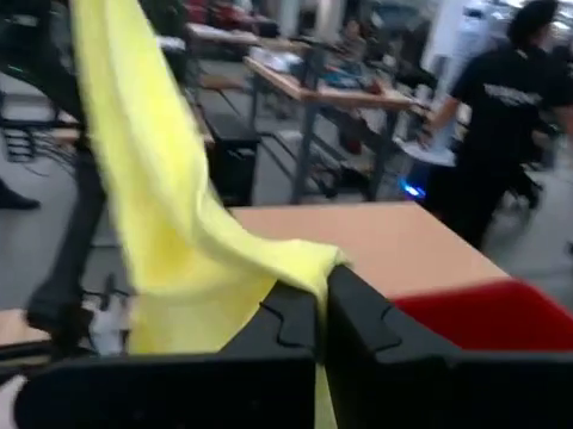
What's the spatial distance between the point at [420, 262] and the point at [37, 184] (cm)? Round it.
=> roughly 279 centimetres
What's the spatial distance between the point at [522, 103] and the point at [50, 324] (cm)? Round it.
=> roughly 221 centimetres
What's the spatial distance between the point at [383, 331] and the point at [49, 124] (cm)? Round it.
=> roughly 224 centimetres
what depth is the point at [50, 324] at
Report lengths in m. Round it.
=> roughly 0.60 metres
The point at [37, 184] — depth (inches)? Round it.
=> roughly 110 inches
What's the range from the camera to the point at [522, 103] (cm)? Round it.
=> roughly 196 centimetres
